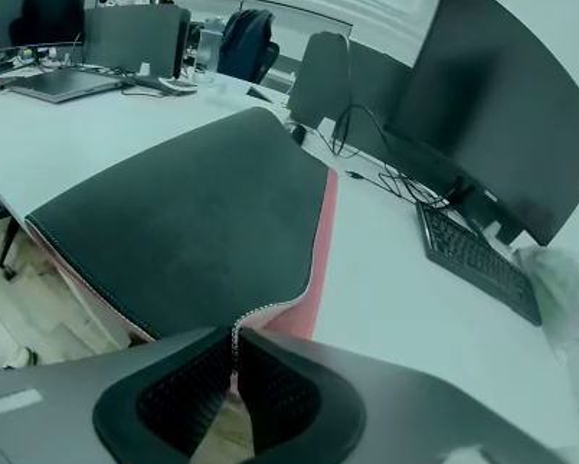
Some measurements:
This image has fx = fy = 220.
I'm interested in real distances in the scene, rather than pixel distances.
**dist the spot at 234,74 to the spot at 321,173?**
126.0 cm

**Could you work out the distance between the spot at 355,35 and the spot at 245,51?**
approx 243.3 cm

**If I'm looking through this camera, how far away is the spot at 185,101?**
44.8 cm.

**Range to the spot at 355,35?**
Maybe 241.9 cm.

